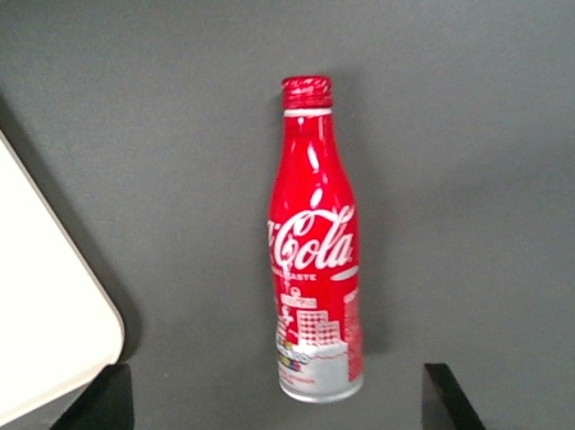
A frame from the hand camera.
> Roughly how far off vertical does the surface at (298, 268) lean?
about 72 deg
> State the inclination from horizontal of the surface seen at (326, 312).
about 11 deg
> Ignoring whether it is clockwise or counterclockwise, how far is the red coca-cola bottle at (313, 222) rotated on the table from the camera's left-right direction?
about 87 deg
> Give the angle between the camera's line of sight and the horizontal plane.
about 77 deg
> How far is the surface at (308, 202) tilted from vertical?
about 74 deg
